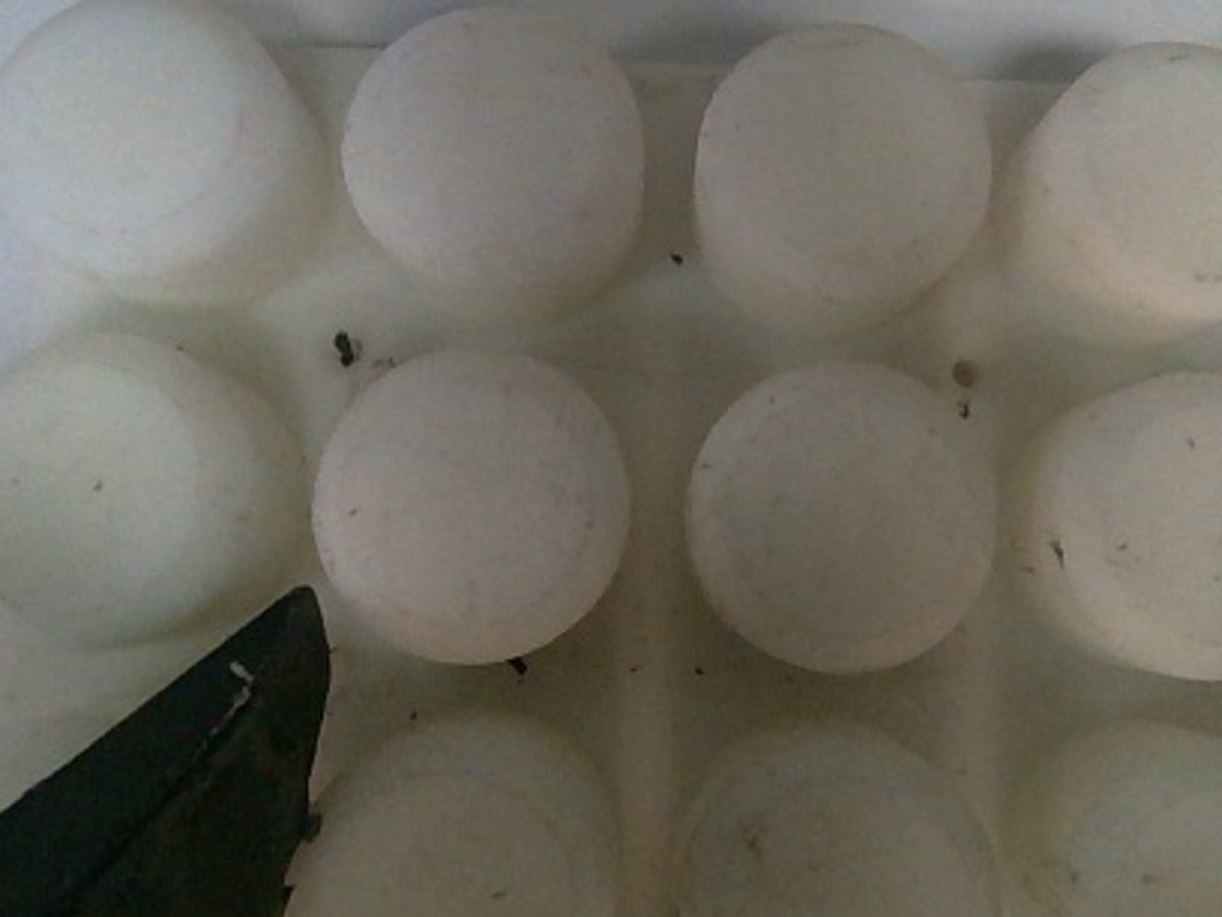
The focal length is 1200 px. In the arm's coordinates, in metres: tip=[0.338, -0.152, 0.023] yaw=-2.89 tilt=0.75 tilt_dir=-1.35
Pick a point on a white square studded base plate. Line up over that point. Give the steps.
White square studded base plate: at (657, 388)
Where the gripper would land: (786, 638)
Gap right in the picture ~ -0.011 m
Gap up in the picture ~ 0.022 m
Picture right, in the arm's axes = (cos(yaw), sin(yaw)) = (cos(-2.89), sin(-2.89)) = (-0.969, -0.249)
Picture up, in the arm's axes = (-sin(yaw), cos(yaw)) = (0.249, -0.969)
Move = gap right * picture right + gap up * picture up = -0.011 * (-0.969, -0.249) + 0.022 * (0.249, -0.969) = (0.016, -0.019) m
Goal = tip + move = (0.338, -0.152) + (0.016, -0.019) = (0.354, -0.171) m
Length of the move = sqrt(0.016**2 + (-0.019)**2) = 0.025 m
Lined up before the move (within 0.02 m)? 0.025 >= 0.02, so no
